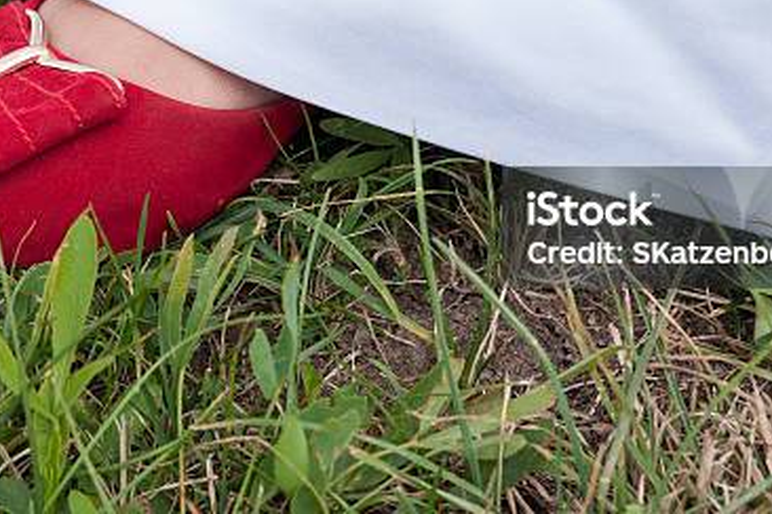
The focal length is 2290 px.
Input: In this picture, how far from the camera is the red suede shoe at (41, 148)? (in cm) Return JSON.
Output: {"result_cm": 76.4}
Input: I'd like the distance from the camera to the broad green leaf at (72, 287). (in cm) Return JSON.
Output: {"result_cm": 71.9}
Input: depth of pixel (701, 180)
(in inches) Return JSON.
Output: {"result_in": 30.2}
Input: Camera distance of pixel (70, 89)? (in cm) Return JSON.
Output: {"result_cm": 77.5}
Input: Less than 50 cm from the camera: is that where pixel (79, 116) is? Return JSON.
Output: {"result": false}
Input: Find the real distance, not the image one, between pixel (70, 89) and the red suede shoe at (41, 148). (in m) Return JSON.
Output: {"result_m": 0.024}
